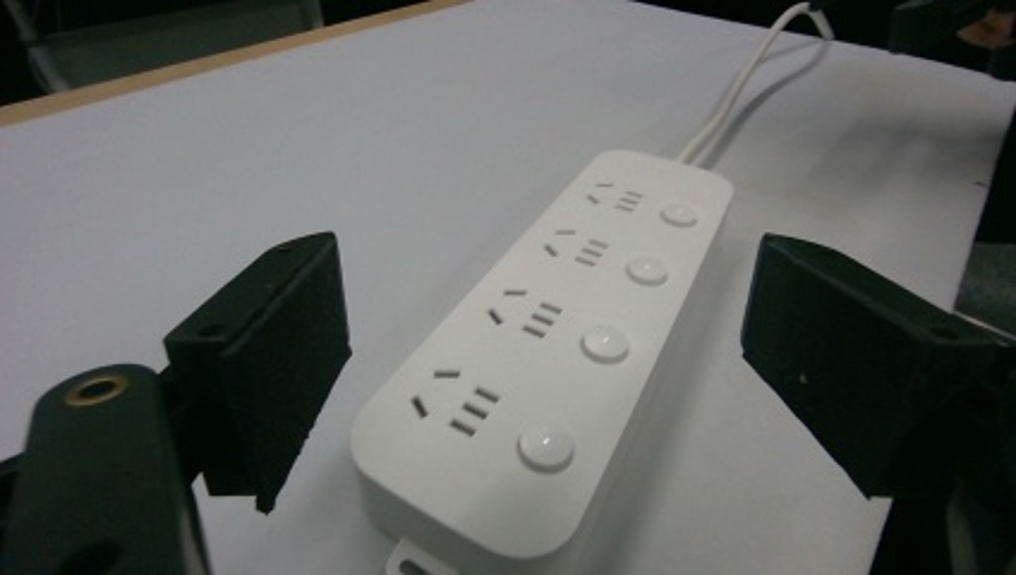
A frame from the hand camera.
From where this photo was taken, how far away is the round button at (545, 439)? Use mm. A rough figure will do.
The round button at (545, 439) sits about 144 mm away.
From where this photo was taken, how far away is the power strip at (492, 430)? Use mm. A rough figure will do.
The power strip at (492, 430) sits about 146 mm away.
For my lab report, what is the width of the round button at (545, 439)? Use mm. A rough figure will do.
Something like 15 mm.
